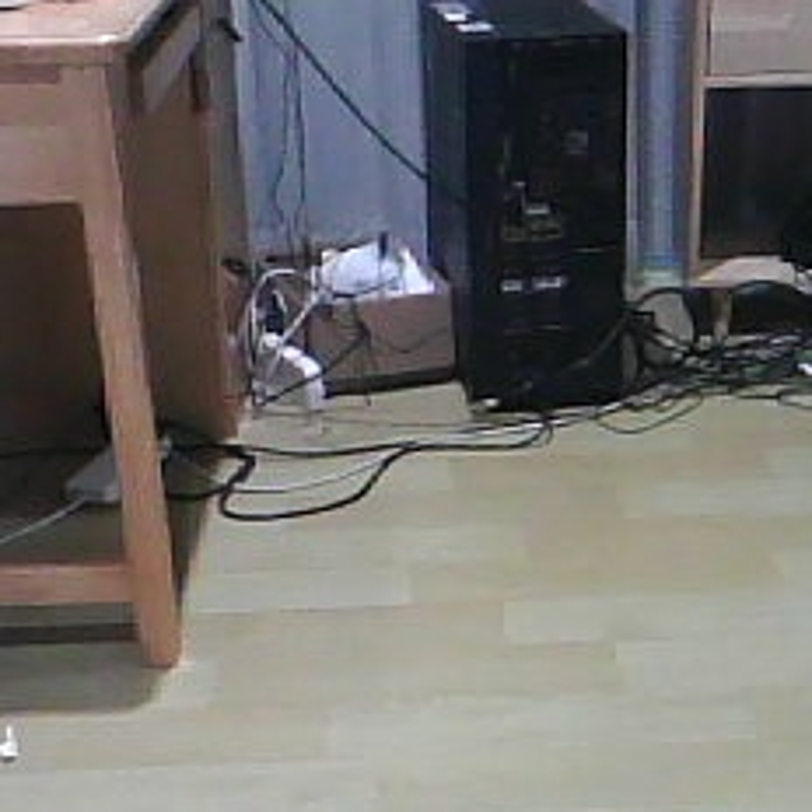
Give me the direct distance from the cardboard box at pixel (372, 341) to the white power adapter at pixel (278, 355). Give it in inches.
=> 6.2
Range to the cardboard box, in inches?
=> 113.0
